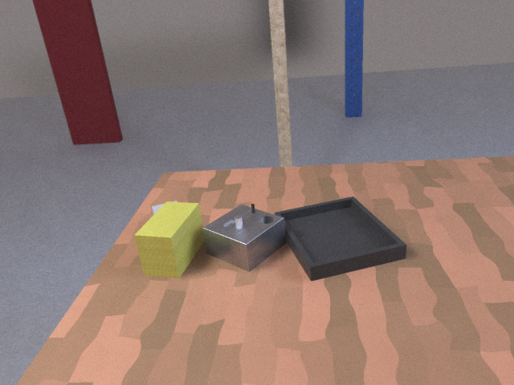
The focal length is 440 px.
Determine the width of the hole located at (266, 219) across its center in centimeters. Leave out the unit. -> 2.0
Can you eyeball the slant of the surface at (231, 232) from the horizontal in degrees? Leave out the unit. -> 0
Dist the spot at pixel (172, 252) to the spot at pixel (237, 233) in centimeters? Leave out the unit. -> 8.2
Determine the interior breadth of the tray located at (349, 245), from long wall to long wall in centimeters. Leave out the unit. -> 10.9
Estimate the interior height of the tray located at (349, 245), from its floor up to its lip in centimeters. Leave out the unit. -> 1.3
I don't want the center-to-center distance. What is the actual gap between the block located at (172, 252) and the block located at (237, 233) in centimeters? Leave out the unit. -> 1.5
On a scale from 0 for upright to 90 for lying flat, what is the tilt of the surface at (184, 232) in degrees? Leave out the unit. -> 0
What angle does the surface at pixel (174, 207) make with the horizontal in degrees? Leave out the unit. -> 0
